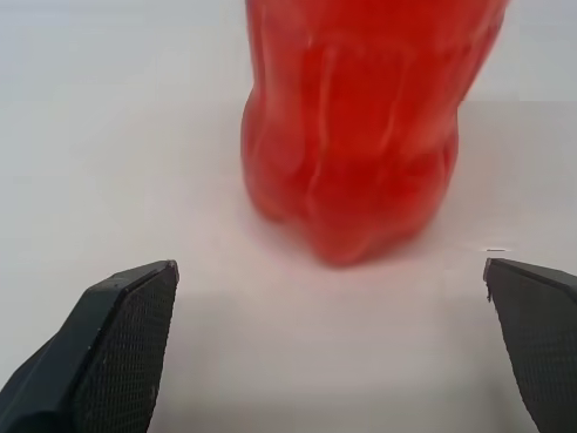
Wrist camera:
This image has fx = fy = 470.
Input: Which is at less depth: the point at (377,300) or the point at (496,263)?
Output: The point at (496,263).
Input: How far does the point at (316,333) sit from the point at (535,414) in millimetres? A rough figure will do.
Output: About 50 mm.
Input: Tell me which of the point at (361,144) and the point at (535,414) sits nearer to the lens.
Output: The point at (535,414).
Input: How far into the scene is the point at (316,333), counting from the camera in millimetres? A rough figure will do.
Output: About 112 mm.
